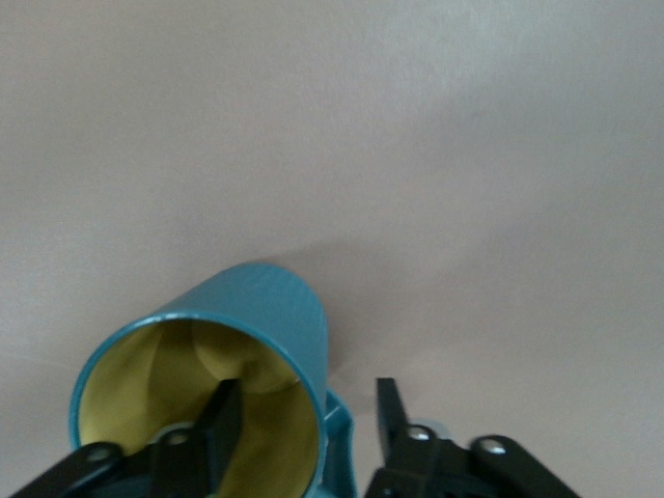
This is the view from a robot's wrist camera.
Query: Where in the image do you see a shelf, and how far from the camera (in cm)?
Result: I don't see any shelf in this image.
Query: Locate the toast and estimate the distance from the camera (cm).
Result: This photo doesn't show any toast.
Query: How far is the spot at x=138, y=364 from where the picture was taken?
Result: I'd estimate 16 centimeters.
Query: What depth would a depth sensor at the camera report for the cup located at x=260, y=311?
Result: Estimated at 13 centimeters.
